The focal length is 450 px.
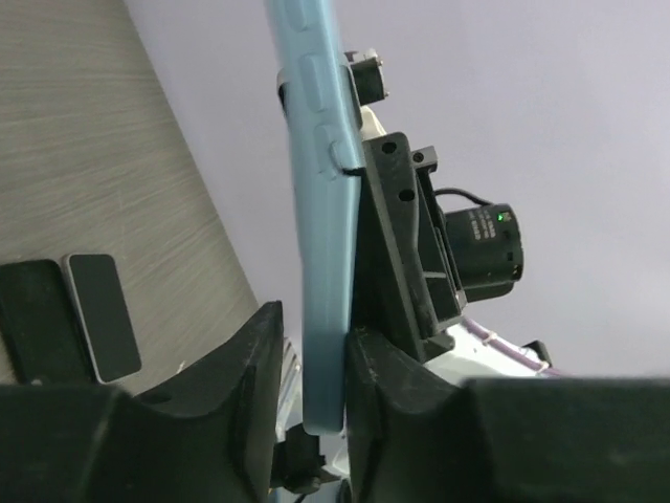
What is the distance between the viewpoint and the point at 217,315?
29.06 inches

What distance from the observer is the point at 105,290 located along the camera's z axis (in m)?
0.511

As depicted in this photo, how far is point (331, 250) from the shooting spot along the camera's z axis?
0.112 meters

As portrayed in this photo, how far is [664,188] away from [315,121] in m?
0.848

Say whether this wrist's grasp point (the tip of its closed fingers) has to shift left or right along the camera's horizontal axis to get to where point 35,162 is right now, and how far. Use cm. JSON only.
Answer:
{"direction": "left", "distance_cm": 31.8}

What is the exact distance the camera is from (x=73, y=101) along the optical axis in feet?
1.838

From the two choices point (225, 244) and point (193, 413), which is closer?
point (193, 413)

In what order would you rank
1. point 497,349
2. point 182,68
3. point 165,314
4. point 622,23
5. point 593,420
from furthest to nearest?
point 182,68 → point 622,23 → point 165,314 → point 497,349 → point 593,420

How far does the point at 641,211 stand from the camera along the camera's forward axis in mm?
768

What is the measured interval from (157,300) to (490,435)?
2.060 ft

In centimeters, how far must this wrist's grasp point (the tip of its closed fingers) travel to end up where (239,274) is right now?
72.7

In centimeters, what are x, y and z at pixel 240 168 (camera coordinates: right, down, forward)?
(-17.7, -15.4, 83.4)

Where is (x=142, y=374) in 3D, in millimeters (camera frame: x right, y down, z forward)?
(-235, 150, 541)

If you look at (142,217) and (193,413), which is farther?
(142,217)

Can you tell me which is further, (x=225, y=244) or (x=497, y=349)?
(x=225, y=244)

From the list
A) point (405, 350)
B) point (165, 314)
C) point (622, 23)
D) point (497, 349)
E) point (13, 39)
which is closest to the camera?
point (405, 350)

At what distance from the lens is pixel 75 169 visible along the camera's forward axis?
0.532 meters

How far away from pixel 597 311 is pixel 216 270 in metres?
0.692

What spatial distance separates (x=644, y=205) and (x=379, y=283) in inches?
30.75

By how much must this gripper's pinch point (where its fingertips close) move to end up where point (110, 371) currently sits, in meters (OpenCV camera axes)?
(-0.238, 0.113, 0.335)

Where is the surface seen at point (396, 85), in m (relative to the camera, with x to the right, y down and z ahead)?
(0.101, -0.276, 0.755)

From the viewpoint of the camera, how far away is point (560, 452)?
0.103 ft

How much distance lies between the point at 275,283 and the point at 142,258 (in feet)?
1.107

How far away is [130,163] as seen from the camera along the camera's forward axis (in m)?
0.633

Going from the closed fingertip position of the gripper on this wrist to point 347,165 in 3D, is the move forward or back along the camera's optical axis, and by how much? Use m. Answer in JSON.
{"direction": "back", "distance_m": 0.045}

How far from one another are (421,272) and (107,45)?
685mm

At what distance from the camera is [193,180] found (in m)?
0.789
